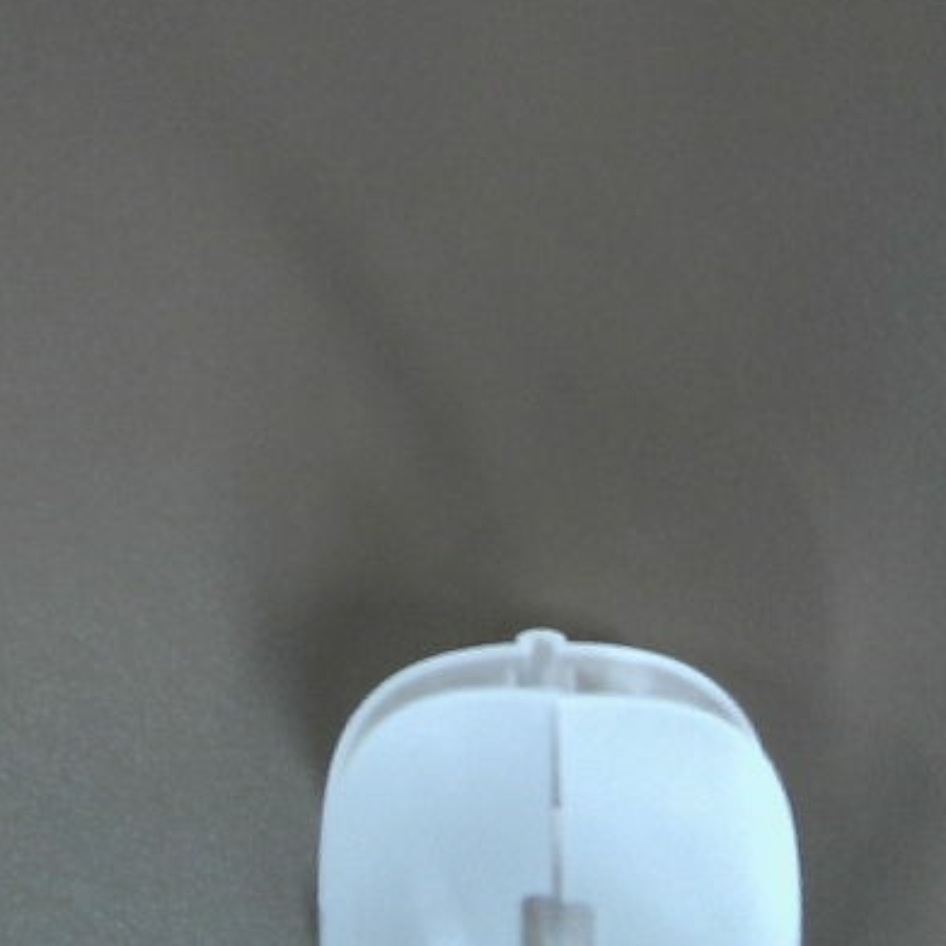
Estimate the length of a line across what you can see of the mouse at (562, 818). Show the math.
True size ≈ 5.3 cm
Edges: (322, 818), (792, 818)
Size in the image = 792 − 322 = 470 px
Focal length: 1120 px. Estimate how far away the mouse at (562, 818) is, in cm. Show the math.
Distance from the camera = focal length × true size / size in the image = 1120 × 5.3 / 470 = 12.6 cm
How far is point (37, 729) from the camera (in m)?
0.149
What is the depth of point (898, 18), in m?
0.131
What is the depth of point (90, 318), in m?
0.140
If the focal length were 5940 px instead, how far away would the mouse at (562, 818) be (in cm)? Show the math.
Distance from the camera = focal length × true size / size in the image = 5940 × 5.3 / 470 = 67.0 cm
